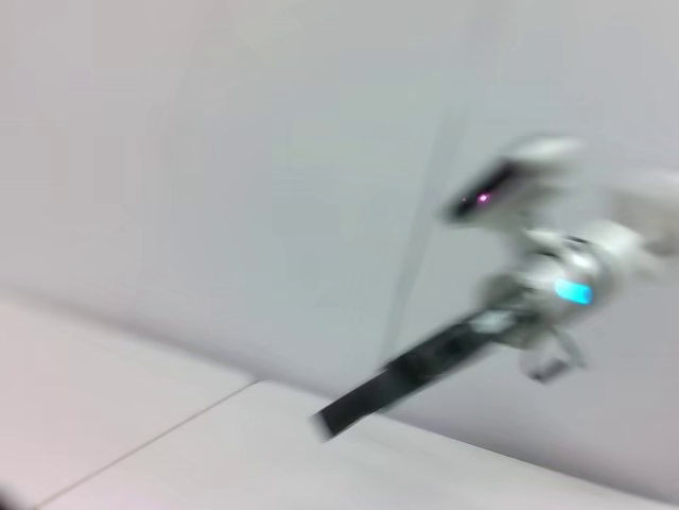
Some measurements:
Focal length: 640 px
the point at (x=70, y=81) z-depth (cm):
92.5
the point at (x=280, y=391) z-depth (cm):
83.3
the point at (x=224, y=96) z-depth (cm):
86.0
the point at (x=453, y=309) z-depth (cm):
78.9
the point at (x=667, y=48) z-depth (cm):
69.6
